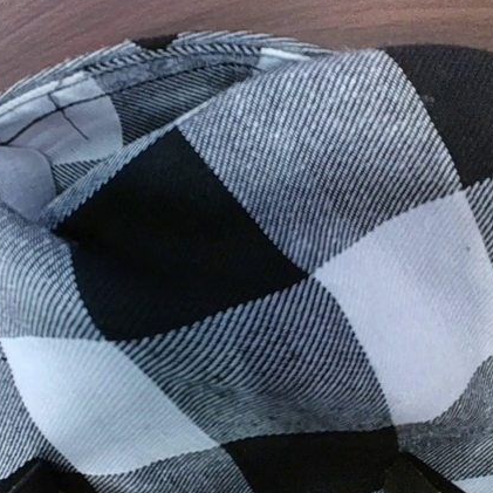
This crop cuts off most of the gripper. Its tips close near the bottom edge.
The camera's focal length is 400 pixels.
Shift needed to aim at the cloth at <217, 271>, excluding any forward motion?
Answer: Translate 1 millimetre left and 59 millimetres up.
